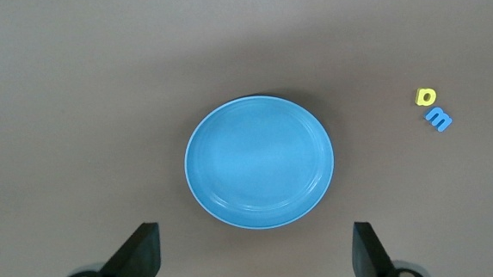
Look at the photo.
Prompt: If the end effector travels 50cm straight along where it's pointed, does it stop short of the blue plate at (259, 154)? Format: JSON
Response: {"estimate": false}

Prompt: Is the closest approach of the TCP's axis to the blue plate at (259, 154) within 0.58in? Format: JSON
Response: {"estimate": false}

